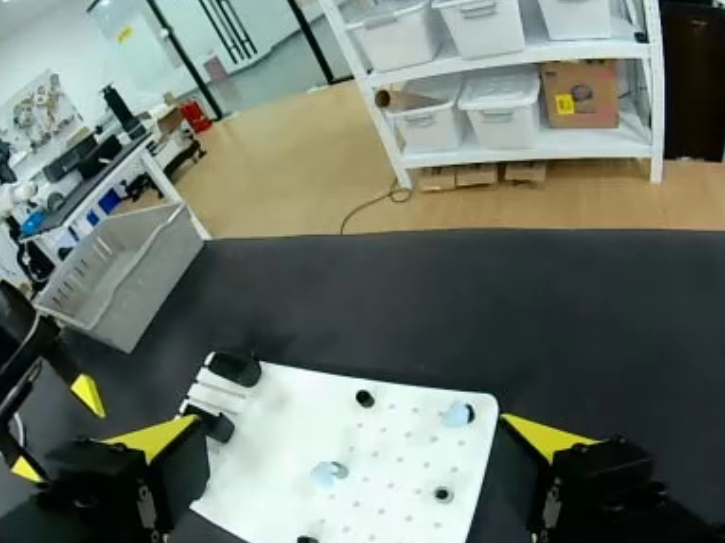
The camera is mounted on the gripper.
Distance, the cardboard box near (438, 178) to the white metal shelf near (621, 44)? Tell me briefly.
Straight line: 1013 mm.
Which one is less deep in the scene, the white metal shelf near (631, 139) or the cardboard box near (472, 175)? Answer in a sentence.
I'd say the white metal shelf.
